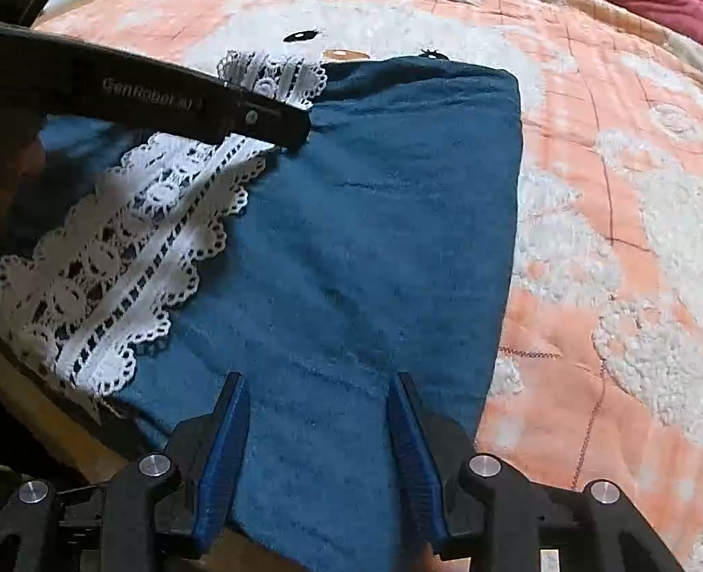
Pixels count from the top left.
The front-to-back separation from pixel x=294, y=356 back to pixel x=384, y=239 is 2.2 centimetres.
The front-to-back separation from pixel x=79, y=349 back to pixel x=489, y=9 is 27.3 centimetres.
Pixel x=374, y=240 is at a depth of 14.6 centimetres.
The camera is separated from pixel x=641, y=380 by 12.4 centimetres.
Straight-line distance, pixel x=384, y=239 to pixel x=455, y=192: 3.7 centimetres.
